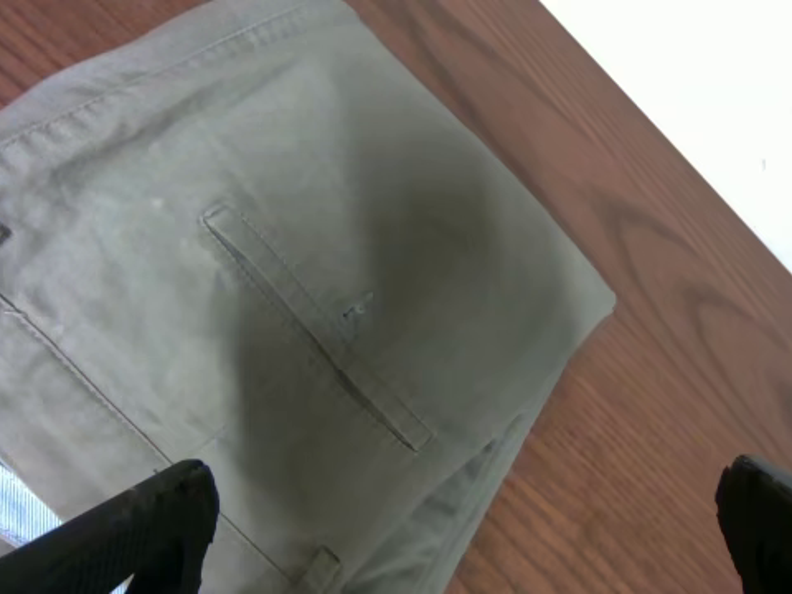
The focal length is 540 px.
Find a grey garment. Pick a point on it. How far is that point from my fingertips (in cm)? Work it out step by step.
Where the fingertips would meet: at (463, 487), depth ≈ 9.5 cm
Grey garment: at (269, 289), depth ≈ 22.5 cm
Ahead = object depth - fingertip depth = 22.5 - 9.5 = 13.0 cm
Right of the fingertips ≈ -8.3 cm
Down from the fingertips ≈ -3.7 cm
Total distance = √(ahead² + right² + down²) = √(13.0² + (-8.3)² + (-3.7)²) = 15.9 cm
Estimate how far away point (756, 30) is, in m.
0.331
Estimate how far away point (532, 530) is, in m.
0.284
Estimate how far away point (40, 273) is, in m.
0.194
